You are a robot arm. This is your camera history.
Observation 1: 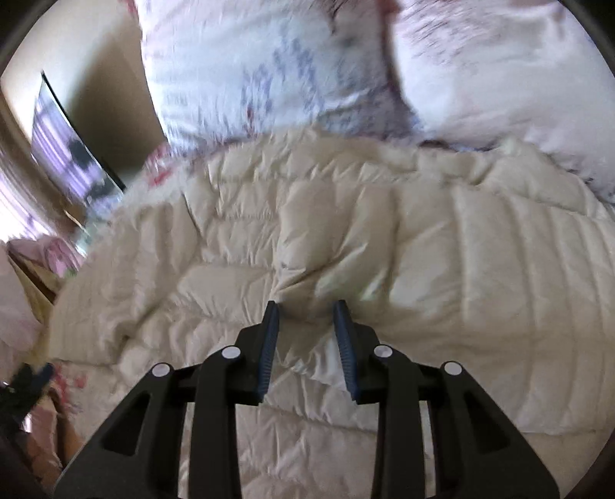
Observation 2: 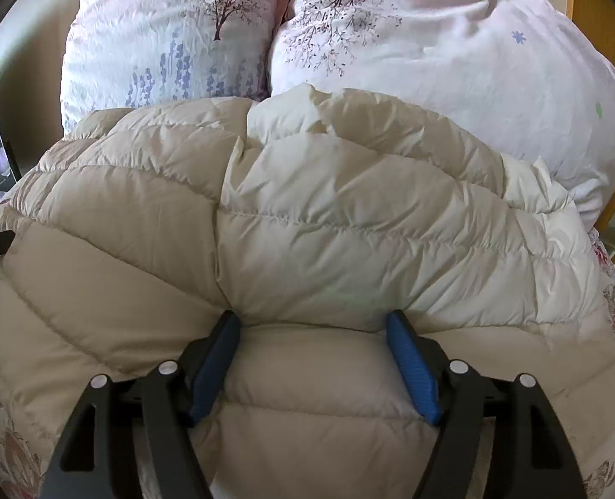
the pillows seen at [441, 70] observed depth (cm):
16.8
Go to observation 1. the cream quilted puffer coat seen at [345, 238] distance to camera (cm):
12.4
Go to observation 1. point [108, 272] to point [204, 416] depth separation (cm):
15.8
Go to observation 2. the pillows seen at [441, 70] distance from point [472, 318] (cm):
20.7
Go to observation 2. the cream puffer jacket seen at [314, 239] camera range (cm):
10.4
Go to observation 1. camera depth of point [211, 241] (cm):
18.9
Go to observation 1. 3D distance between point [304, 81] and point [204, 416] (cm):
26.9
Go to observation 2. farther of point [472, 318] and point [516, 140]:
point [516, 140]
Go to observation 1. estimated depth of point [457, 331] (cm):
10.1
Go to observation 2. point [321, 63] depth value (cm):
19.5
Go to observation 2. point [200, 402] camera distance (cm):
6.3
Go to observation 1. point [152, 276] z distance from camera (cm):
18.1
